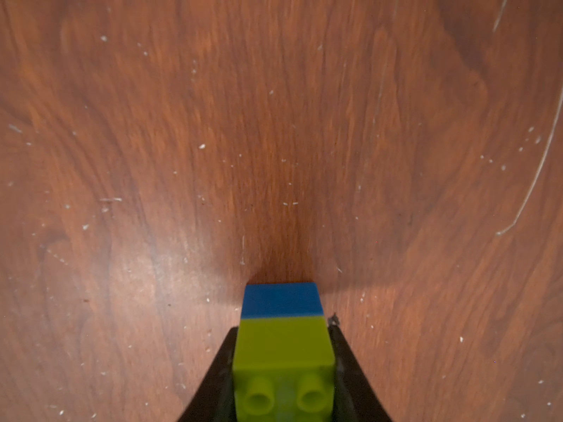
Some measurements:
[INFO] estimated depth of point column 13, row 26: 2.9 inches
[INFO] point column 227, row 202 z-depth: 3.7 inches
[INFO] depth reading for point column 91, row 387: 4.7 inches
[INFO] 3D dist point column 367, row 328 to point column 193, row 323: 3.3 inches
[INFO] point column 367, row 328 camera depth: 4.6 inches
